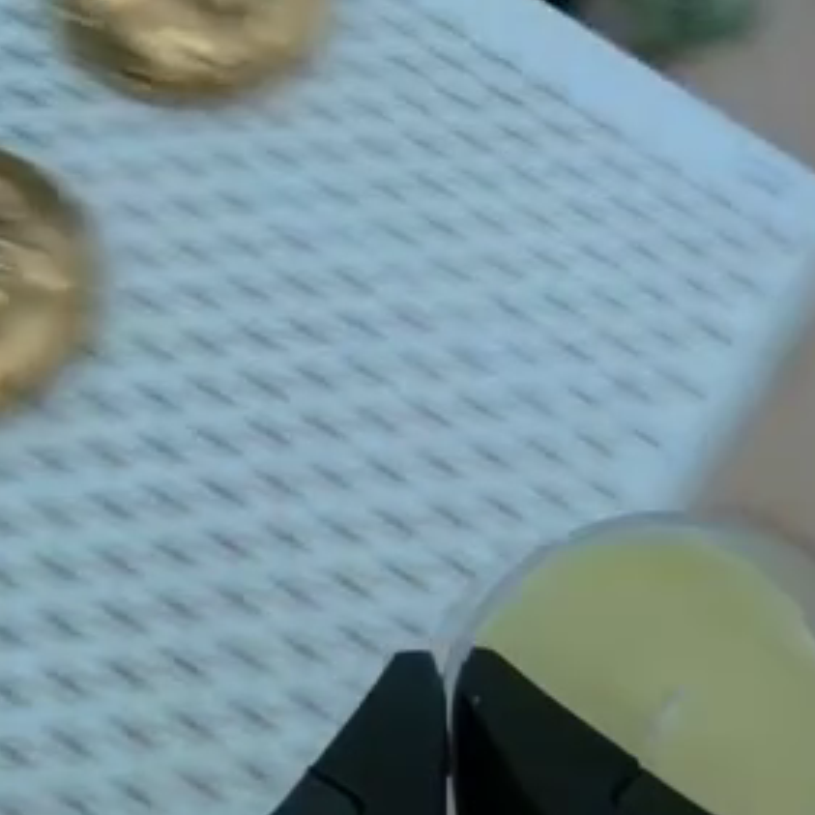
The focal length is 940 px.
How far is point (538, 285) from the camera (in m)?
0.21
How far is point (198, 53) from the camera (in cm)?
21.4
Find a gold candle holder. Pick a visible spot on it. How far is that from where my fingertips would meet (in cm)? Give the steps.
Where the fingertips would meet: at (431, 683), depth: about 11.0 cm
Gold candle holder: at (192, 44), depth: about 21.4 cm
Forward = object depth - fingertip depth = 21.4 - 11.0 = 10.4 cm
Right of the fingertips: about -4.5 cm
Down from the fingertips: about -12.8 cm
Straight-line distance = sqrt(forward^2 + right^2 + down^2) = sqrt(10.4^2 + (-4.5)^2 + (-12.8)^2) = 17.1 cm
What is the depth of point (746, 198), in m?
0.22
